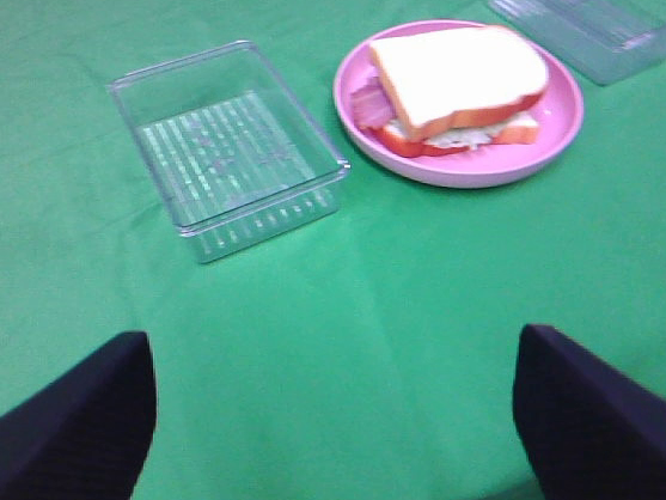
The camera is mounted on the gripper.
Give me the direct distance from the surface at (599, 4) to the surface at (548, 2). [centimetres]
11.1 cm
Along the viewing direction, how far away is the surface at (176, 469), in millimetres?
352 mm
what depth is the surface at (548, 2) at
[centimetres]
56.8 cm
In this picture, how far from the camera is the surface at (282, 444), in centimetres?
35.9 cm
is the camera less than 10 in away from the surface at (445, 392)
no
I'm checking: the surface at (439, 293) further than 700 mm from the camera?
no
